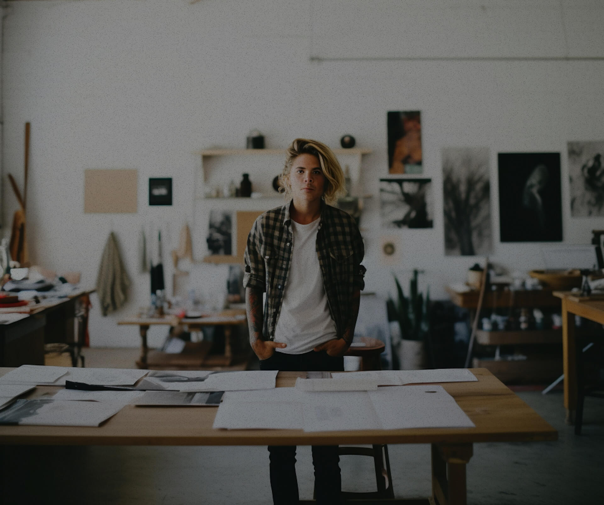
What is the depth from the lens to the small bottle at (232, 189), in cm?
475.4
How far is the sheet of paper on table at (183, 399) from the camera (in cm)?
144.1
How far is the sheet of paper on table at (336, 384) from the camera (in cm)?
154.2
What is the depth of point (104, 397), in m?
1.479
